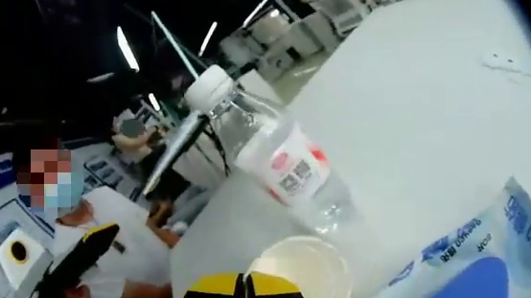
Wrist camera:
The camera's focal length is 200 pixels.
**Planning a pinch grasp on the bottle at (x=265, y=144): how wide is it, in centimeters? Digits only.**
4.7

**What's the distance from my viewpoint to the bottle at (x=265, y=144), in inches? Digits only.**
5.0

